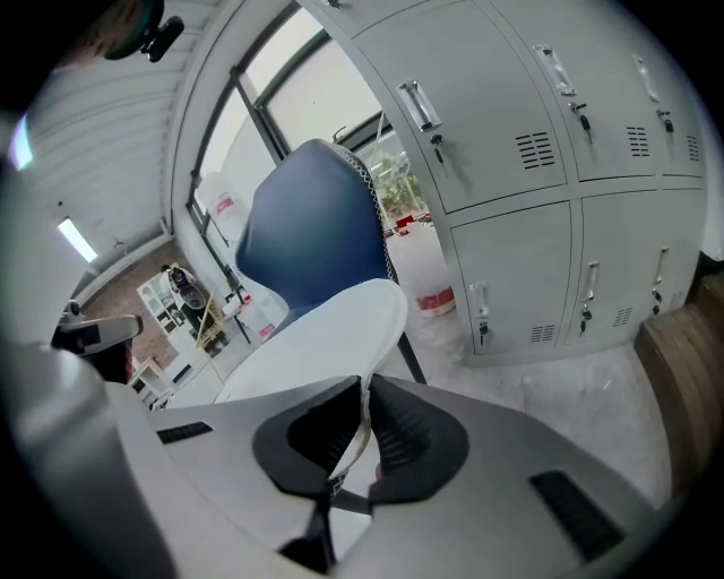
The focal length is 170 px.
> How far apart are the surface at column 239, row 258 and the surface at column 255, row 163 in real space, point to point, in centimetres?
It's about 158.7 centimetres.
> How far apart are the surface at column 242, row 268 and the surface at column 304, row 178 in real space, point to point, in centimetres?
It's about 33.7 centimetres.
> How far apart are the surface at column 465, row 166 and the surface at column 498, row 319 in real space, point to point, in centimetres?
It's about 39.4 centimetres.
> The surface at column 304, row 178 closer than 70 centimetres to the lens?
yep
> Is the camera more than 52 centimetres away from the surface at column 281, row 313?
yep
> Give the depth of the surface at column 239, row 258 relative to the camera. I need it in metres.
I'd say 0.458 metres.
